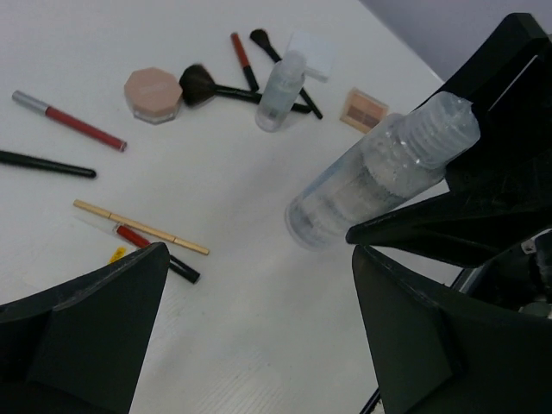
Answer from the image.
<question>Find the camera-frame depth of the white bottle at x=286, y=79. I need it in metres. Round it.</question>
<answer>0.38 metres</answer>
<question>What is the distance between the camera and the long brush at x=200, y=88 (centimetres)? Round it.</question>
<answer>44 centimetres</answer>
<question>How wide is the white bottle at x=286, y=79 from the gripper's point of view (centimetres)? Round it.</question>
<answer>4 centimetres</answer>
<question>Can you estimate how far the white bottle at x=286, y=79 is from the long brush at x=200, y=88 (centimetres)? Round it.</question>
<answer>13 centimetres</answer>
